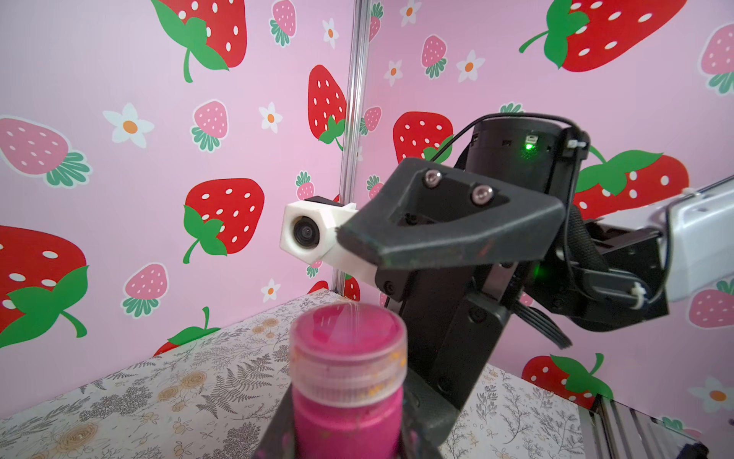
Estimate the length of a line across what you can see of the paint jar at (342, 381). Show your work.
True size ≈ 3.1 cm
Edges: (292, 381), (403, 381)
Apparent size = 403 - 292 = 111 px
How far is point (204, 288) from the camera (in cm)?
59.4
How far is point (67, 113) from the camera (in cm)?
37.7
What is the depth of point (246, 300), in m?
0.69
